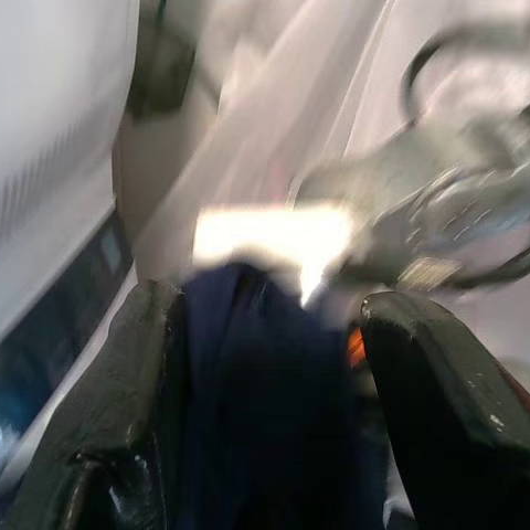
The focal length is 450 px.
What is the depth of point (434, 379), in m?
0.067
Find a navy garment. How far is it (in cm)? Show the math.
Position in the image: (269, 442)
Edges: (191, 396), (350, 396)
Size in the image = 350 − 191 = 159 px
Physical size ≈ 3.2 cm
Depth = focal length × physical size / size in the image = 450 × 3.2 / 159 = 9.1 cm
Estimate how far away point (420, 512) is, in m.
0.074
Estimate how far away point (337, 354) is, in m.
0.095
